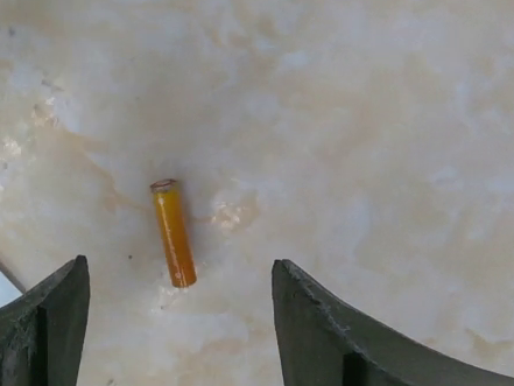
Work out how far left or right the orange-brown battery located at [167, 202] is from the claw. Measure in mm.
6 millimeters left
I want to know how far the orange-brown battery located at [167, 202] is from the camera. Measure in mm.
about 197 millimeters
